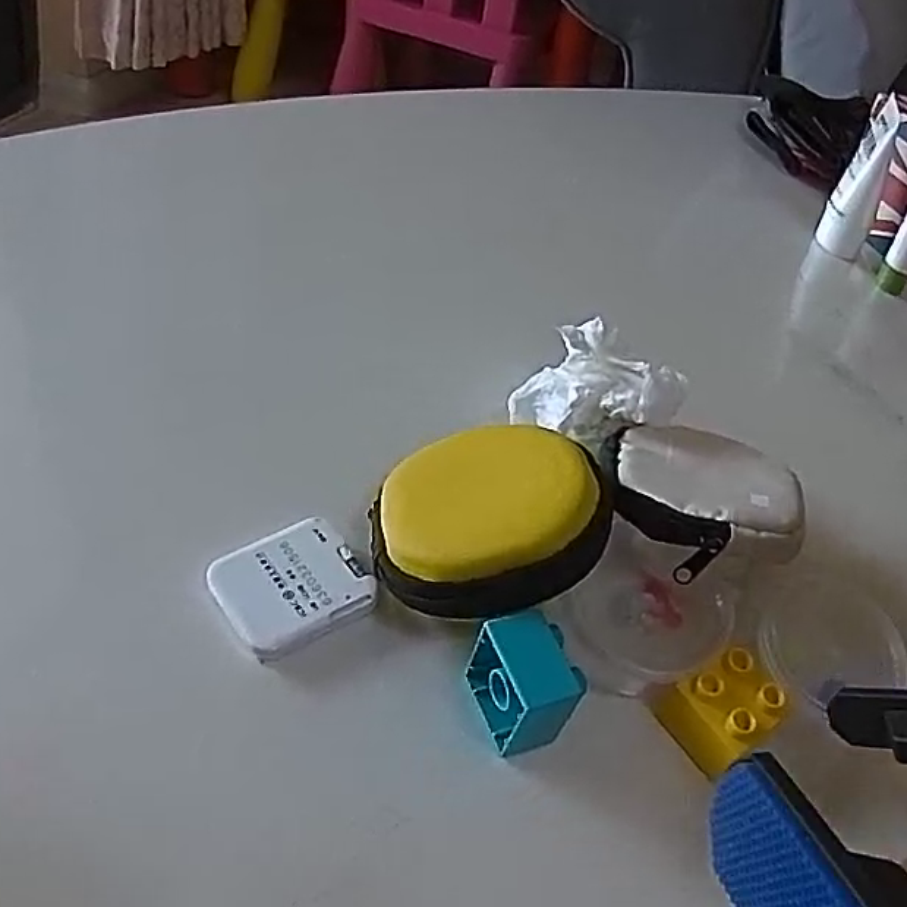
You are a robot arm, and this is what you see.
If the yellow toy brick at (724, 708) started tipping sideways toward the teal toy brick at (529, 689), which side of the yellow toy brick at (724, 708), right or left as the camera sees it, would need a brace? Left.
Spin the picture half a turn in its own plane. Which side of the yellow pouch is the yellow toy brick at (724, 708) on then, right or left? Left.
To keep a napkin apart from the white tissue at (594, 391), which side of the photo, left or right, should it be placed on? Left.
